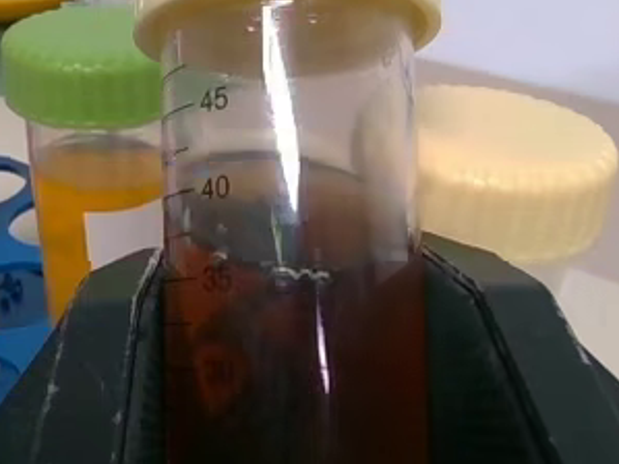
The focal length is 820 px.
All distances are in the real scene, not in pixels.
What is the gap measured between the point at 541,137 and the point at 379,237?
4.8cm

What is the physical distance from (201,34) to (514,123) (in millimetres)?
55

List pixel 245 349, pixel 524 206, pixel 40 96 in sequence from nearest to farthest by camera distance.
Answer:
pixel 245 349, pixel 524 206, pixel 40 96

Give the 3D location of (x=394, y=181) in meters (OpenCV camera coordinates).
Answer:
(0.008, -0.005, 0.086)

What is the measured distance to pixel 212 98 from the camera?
0.084m

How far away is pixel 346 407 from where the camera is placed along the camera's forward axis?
7.8 centimetres

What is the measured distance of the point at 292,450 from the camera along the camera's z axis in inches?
3.01

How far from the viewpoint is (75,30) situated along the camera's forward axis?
5.91 inches

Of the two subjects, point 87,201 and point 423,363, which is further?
point 87,201

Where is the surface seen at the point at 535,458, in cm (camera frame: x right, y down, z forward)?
(1.6, 1.7, 6.3)

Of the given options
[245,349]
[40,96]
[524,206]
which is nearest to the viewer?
[245,349]

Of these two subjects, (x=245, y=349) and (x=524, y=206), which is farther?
(x=524, y=206)

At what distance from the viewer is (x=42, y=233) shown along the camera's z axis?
0.515 ft

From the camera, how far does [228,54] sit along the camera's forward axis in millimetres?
83

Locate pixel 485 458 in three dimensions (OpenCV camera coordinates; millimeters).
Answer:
(15, 19, 71)

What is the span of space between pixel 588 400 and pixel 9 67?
117 mm

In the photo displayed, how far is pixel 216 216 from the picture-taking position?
0.082 metres

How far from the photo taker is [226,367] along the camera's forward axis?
79 millimetres

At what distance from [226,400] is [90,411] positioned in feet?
0.059

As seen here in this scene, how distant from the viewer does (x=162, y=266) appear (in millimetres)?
87

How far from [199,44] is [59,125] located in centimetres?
6.8

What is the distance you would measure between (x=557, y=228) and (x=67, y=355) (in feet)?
0.240

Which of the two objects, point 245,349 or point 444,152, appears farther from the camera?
point 444,152
